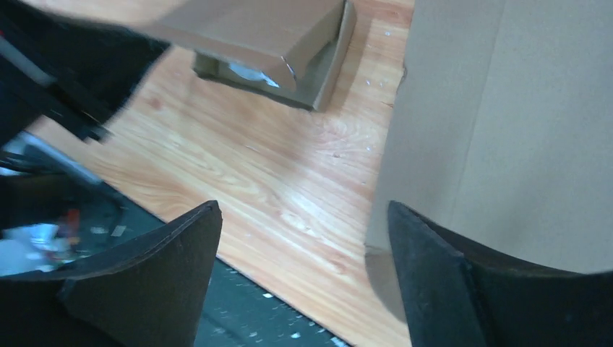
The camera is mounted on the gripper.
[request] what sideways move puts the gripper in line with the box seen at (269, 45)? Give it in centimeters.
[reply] left by 1.6 cm
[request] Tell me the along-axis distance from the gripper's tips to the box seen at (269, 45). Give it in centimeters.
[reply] 10.6 cm
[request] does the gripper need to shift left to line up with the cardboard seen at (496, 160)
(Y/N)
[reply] N
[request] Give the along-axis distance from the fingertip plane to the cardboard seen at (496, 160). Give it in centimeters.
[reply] 6.5 cm
